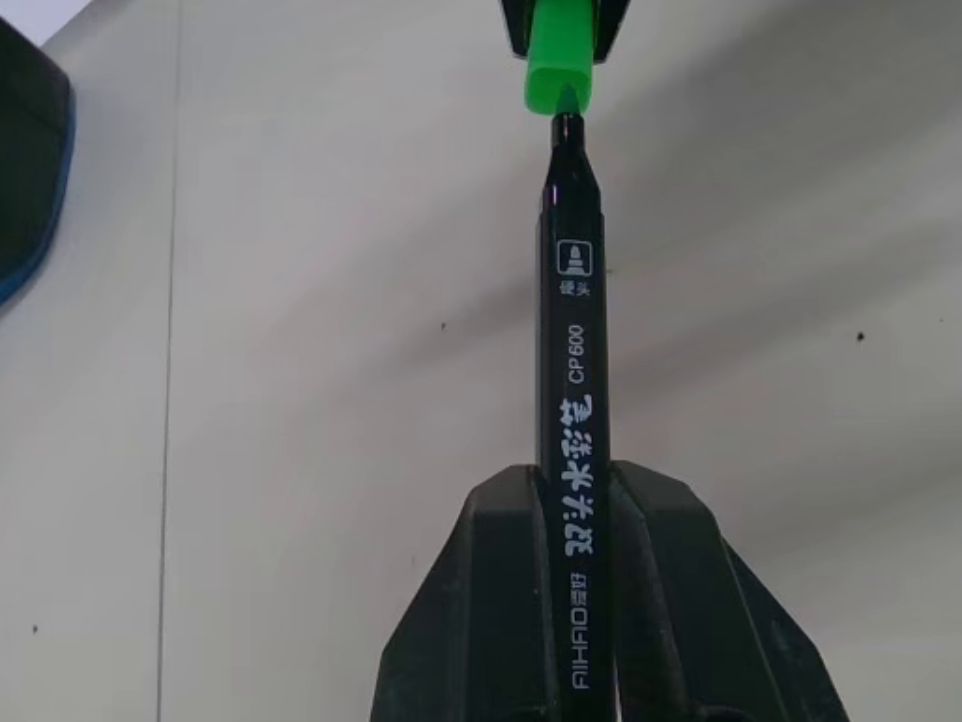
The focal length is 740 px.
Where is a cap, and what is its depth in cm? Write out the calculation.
Pixel: (558, 55)
Endpoints: (529, 44), (594, 48)
Size in the image = √((594 − 529)² + (48 − 44)²) = 65 px
Physical size ≈ 1.0 cm
Distance = focal length × physical size / size in the image = 740 × 1.0 / 65 = 11.4 cm
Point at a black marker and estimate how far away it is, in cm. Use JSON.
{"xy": [571, 391], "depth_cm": 9.6}
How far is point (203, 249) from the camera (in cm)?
32.2
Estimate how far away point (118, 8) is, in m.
0.503
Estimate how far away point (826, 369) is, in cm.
15.9
